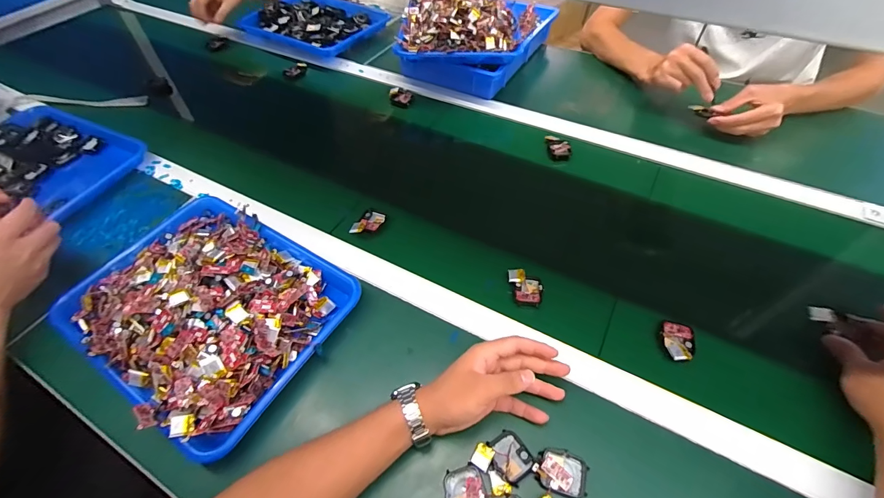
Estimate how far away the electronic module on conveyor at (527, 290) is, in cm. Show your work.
Opposite edges: (522, 269), (522, 305)
Real span ≈ 4.8 cm
Apparent span = 305 - 269 = 36 px
Focal length ≈ 390 px
Distance from the camera = focal length * real span / apparent span = 390 * 4.8 / 36 = 52.0 cm
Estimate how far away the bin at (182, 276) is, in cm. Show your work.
Opposite edges: (291, 240), (133, 405)
Real span ≈ 28.9 cm
Apparent span = sqrt((291 - 133)^2 + (405 - 240)^2) = 228 px
Distance from the camera = focal length * real span / apparent span = 390 * 28.9 / 228 = 49.4 cm
